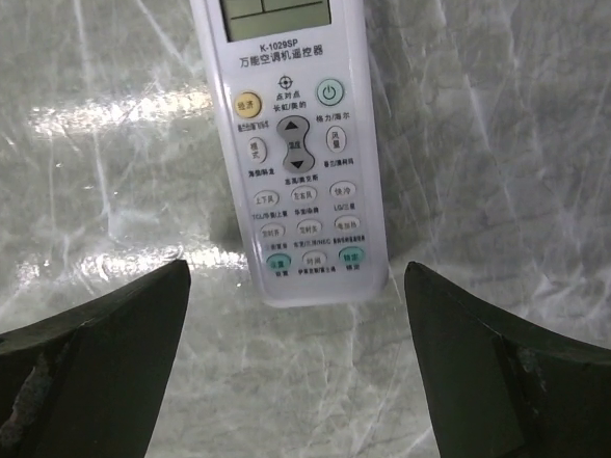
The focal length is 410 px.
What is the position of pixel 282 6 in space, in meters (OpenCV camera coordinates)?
(-0.007, -0.063, 0.114)

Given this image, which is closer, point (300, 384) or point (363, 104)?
point (363, 104)

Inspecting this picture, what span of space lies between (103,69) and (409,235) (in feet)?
0.418

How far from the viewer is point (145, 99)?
0.481 ft

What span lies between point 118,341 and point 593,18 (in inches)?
6.48

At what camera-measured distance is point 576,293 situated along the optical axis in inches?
6.23

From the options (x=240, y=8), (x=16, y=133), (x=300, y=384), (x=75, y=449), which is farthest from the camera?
(x=300, y=384)

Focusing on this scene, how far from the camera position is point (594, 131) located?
0.444 ft

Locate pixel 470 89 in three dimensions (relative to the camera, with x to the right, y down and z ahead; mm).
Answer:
(55, -47, 134)

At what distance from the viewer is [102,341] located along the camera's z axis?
91 millimetres

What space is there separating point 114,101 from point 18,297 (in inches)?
4.19

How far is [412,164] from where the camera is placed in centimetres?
14.6

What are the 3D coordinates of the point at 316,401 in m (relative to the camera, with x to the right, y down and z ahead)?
(0.005, 0.080, 0.191)

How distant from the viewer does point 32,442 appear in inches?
2.81

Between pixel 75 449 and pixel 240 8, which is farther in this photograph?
pixel 240 8

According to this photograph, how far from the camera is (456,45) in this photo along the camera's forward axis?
0.130 meters

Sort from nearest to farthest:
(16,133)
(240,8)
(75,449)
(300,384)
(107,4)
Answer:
(75,449) → (240,8) → (107,4) → (16,133) → (300,384)

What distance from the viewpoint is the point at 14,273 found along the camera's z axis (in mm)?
182

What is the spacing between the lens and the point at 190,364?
190mm

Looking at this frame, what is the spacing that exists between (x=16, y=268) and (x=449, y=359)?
18.2 centimetres

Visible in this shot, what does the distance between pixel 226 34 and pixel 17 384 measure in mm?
99

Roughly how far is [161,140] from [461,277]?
0.416 feet

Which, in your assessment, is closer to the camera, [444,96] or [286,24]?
[286,24]
